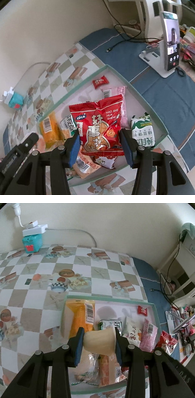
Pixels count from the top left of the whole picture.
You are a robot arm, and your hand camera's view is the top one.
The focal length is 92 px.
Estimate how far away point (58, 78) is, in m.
0.340
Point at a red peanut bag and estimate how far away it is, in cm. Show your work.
Pixel: (98, 124)
Edges: (95, 101), (105, 150)
Apparent span = √((105 - 95)² + (150 - 101)²) = 50 px
Physical span ≈ 6.1 cm
Depth = focal length × physical span / apparent span = 92 × 6.1 / 50 = 11.2 cm
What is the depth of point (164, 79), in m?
0.198
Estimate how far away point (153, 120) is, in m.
0.173
